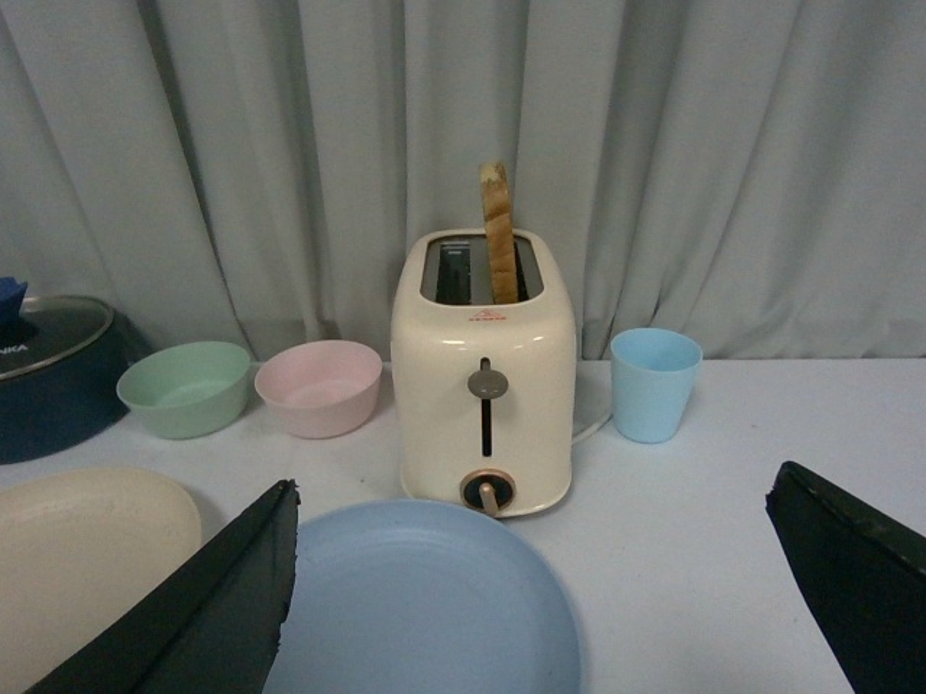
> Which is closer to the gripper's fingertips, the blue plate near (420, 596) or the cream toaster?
cream toaster
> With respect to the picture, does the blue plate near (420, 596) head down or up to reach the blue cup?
up
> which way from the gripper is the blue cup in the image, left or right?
right
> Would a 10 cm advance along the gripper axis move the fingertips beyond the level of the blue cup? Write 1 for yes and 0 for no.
0
